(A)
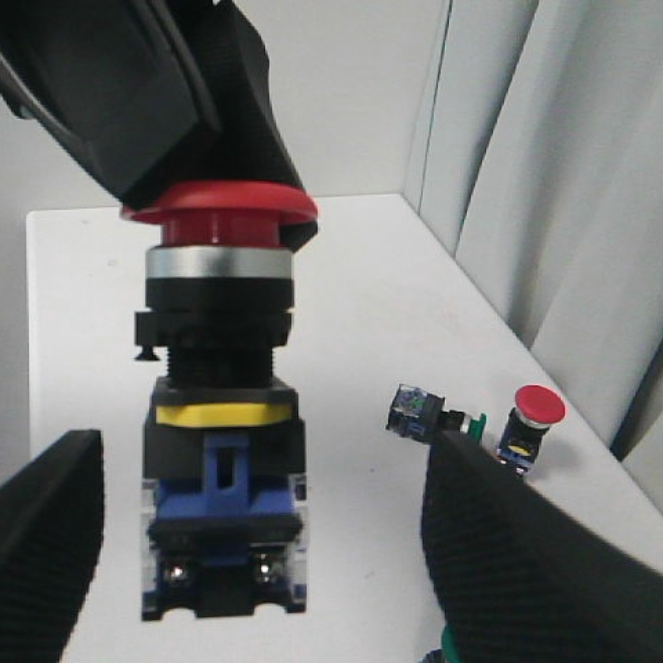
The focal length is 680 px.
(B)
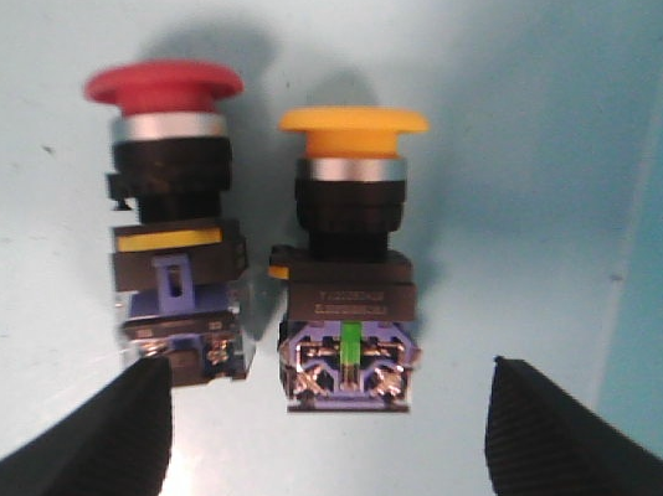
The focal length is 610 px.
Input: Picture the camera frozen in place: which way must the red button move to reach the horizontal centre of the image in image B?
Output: Right
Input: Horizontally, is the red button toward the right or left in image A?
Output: Right
